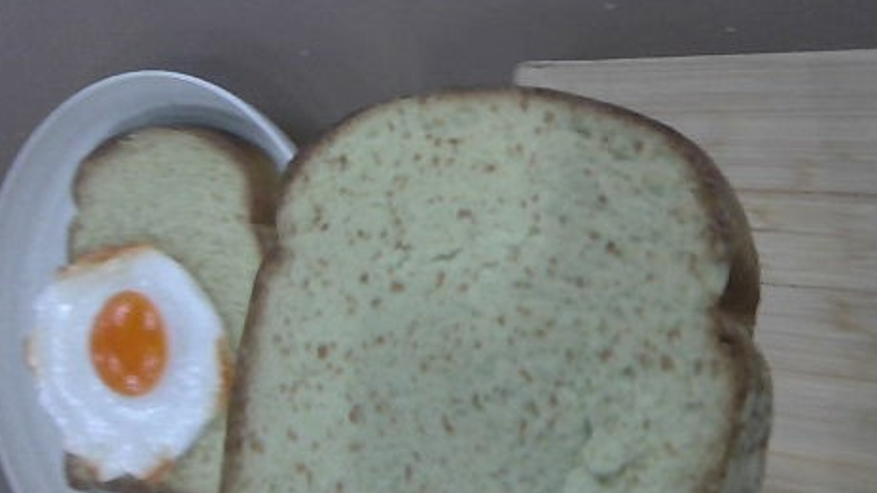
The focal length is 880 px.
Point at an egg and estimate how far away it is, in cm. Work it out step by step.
Pixel: (127, 355)
Edge pixels: (79, 259), (178, 455)
Span in the image = sqrt((178 - 79)^2 + (455 - 259)^2) = 220 px
Real span ≈ 8.3 cm
Distance = focal length * real span / span in the image = 880 * 8.3 / 220 = 33.2 cm
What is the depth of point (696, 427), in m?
0.123
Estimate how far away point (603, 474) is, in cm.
12.8
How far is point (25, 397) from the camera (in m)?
0.383
